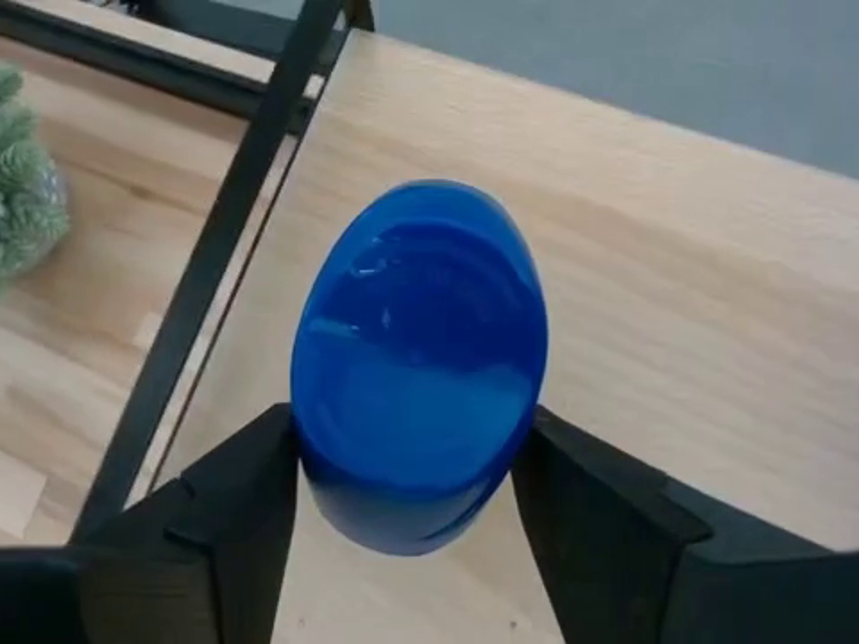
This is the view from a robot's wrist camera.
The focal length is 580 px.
- estimated width of the blue bottle at (421, 333): 3.9 cm
- length estimate for the blue bottle at (421, 333): 6.5 cm
